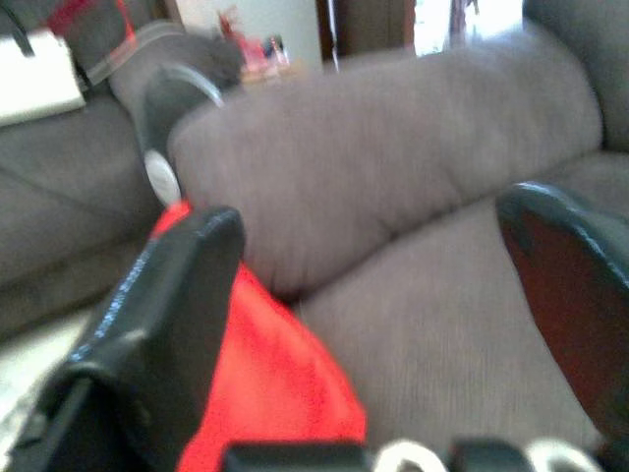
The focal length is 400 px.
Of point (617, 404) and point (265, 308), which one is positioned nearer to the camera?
point (617, 404)

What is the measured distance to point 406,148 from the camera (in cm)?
42.1

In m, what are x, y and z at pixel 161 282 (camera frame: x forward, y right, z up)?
(0.064, -0.024, -0.008)

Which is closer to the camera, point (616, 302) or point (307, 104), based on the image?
point (616, 302)

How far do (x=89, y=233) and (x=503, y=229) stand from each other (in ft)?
3.06

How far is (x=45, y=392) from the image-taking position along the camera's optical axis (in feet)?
0.18

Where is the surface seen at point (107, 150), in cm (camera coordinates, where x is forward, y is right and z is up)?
(84.5, -43.5, 16.7)

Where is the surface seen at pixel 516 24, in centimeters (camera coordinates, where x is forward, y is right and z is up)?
(63.4, 32.4, 32.7)

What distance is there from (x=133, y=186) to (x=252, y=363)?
0.71 meters

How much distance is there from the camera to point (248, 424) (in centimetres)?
24.7

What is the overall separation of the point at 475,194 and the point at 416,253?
0.12 metres

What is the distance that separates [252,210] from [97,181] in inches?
23.96

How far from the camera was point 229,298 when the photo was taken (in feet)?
0.30

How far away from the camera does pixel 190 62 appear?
0.84 m

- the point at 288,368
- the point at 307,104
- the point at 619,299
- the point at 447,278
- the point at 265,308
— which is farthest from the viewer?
the point at 307,104

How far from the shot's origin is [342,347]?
354 mm

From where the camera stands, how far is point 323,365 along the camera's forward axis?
0.24m

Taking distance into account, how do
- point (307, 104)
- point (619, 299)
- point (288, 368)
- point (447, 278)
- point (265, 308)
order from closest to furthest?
point (619, 299), point (288, 368), point (265, 308), point (447, 278), point (307, 104)

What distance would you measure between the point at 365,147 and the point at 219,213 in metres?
0.34

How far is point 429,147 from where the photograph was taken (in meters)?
0.43

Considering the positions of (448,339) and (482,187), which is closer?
(448,339)

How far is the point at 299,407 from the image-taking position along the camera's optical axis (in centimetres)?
23.6

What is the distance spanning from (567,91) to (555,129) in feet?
0.21
